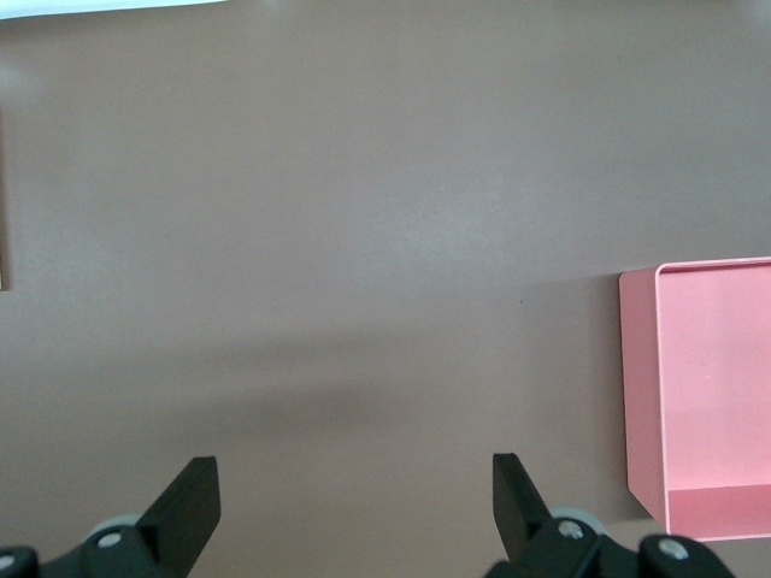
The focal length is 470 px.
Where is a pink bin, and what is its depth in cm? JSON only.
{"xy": [694, 318], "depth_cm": 61.6}
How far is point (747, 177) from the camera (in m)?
0.608
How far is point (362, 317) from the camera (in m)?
0.611
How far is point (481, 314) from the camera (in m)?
0.613
